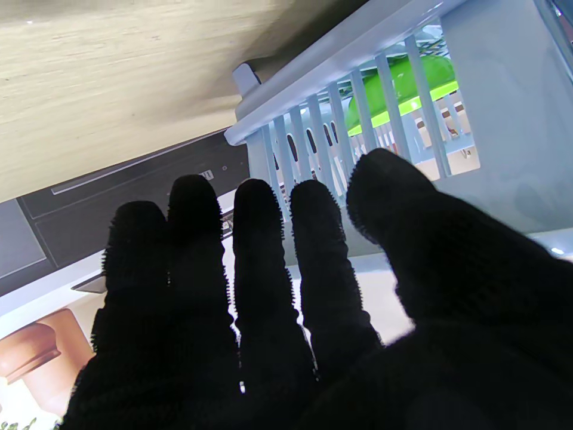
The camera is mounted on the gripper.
For this image, determine the depth of the spot at pixel (54, 148). Use centimeters. Return JSON.
Answer:
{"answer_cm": 29.9}
which of the spot at pixel (350, 71) and the spot at pixel (94, 229) does the camera see from farther away
Return JSON.
Answer:
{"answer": "spot at pixel (94, 229)"}
Depth reading at the spot at pixel (82, 123) in centimeters? Return JSON.
Answer:
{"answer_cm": 27.7}
